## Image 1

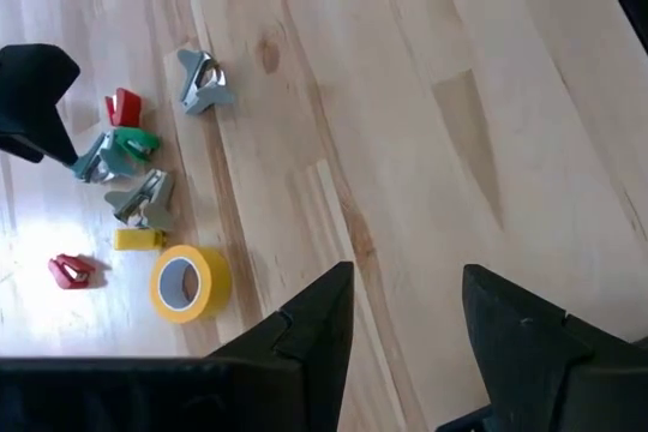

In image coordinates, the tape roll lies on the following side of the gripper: left.
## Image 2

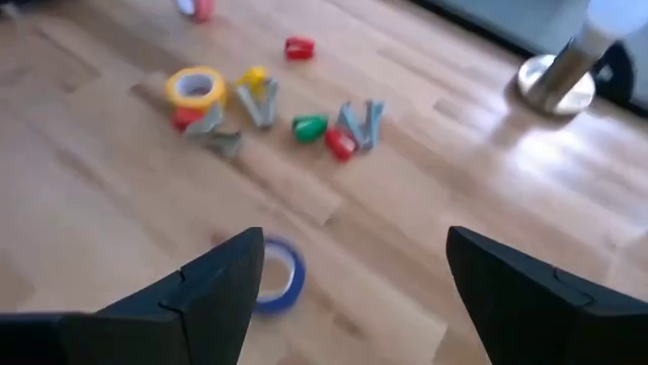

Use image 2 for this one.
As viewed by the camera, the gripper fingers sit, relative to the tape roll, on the right.
